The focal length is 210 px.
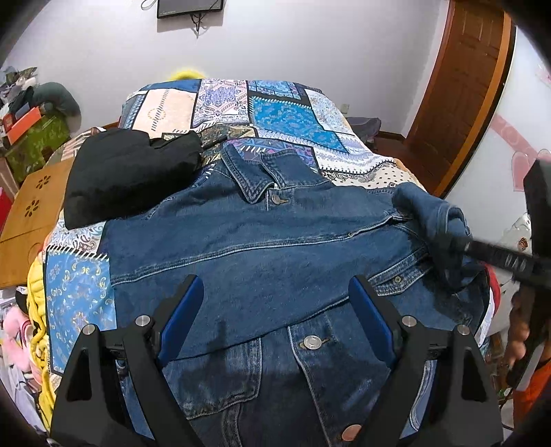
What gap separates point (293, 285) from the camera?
8.20 inches

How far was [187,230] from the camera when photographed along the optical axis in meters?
0.26

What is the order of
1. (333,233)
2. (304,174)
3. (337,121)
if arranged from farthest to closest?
(337,121) → (304,174) → (333,233)

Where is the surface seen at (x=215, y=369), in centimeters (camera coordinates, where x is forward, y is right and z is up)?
(14.7, -5.4, -12.9)

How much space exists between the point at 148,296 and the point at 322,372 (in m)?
0.19

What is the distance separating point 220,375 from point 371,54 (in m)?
1.97

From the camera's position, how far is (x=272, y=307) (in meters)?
0.19

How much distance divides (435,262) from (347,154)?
0.41 m

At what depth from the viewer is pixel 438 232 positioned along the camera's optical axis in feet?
0.55

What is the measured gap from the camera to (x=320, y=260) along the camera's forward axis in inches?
8.98

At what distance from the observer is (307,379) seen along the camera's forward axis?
0.12 m

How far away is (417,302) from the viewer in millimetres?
181

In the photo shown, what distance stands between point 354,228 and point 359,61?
1.67m

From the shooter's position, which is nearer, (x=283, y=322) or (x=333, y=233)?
(x=283, y=322)

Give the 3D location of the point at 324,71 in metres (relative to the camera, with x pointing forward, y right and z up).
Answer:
(1.262, 0.355, 1.124)

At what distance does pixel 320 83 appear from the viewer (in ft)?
4.41

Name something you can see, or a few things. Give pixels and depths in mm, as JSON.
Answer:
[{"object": "blue denim jacket", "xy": [262, 241], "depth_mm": 252}, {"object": "black garment", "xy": [127, 175], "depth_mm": 242}, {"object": "patchwork quilt", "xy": [286, 117], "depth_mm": 589}]
